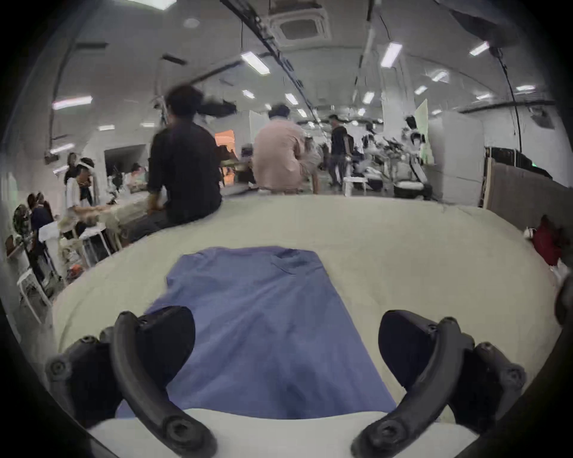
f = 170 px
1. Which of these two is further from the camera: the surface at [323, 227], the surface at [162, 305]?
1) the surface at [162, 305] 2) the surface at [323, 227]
2)
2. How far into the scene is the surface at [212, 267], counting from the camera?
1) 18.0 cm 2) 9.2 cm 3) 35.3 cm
3)
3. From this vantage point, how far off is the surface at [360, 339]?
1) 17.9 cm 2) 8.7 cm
1)
